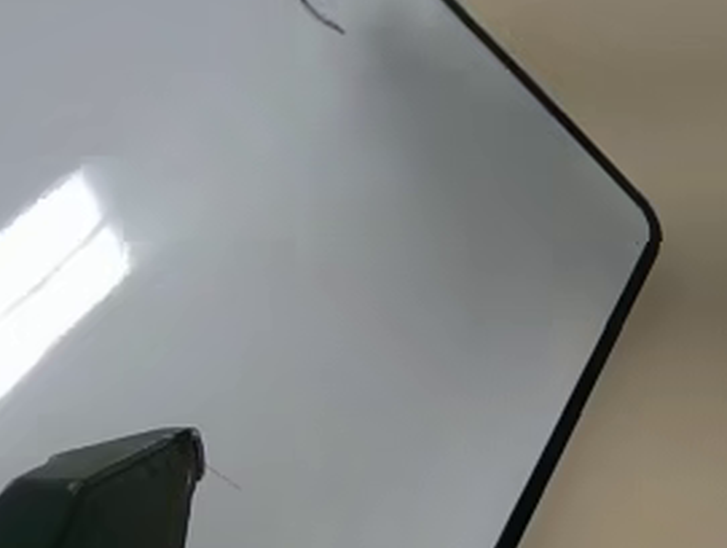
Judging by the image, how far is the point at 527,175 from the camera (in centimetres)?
29.9

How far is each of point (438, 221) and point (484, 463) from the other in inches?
2.53

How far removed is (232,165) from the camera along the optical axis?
0.24 m

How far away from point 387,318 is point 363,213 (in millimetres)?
27

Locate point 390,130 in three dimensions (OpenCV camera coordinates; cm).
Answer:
(0.8, -3.6, 27.6)

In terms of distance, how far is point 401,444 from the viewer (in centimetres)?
23.3

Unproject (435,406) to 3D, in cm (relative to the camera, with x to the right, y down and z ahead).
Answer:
(1.7, 3.1, 24.3)

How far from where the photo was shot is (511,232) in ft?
0.93

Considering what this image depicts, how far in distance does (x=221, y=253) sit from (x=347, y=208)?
0.129ft

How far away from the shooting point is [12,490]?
78 mm

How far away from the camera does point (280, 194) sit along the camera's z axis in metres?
0.25

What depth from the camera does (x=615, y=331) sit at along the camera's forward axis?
0.29 m

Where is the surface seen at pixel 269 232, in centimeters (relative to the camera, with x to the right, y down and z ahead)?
(-2.0, -0.9, 23.9)

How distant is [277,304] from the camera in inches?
9.11

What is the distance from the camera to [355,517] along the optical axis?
219mm
